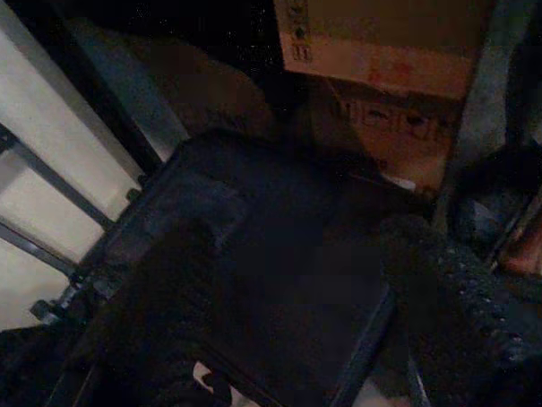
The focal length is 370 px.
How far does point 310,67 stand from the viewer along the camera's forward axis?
402mm

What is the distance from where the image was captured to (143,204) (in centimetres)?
58.6

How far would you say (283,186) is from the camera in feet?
1.751

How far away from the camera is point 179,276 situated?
7.7 cm

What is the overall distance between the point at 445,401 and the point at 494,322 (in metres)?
0.020

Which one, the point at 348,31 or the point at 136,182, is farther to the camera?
the point at 136,182

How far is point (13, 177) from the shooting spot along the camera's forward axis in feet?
2.075

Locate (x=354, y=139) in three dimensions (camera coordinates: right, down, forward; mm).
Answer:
(117, -90, 503)

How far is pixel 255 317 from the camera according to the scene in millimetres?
442

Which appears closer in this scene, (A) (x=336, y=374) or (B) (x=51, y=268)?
(A) (x=336, y=374)

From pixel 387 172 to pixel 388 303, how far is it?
0.642ft

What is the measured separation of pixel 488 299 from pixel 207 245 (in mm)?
65

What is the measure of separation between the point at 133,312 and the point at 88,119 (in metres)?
0.772

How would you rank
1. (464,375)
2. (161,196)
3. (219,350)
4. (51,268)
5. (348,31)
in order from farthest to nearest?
(51,268) → (161,196) → (219,350) → (348,31) → (464,375)

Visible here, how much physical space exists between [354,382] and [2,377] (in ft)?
1.587

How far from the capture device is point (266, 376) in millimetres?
410

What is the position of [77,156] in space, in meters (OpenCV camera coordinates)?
(-0.397, -0.097, 0.735)

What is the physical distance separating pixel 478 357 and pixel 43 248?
2.647ft

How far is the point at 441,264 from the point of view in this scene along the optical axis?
7.5 centimetres

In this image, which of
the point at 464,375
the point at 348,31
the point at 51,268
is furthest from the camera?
the point at 51,268

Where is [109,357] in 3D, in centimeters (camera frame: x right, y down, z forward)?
(-2.7, 2.6, 6.0)

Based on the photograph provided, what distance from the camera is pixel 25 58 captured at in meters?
0.605

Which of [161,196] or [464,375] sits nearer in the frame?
[464,375]
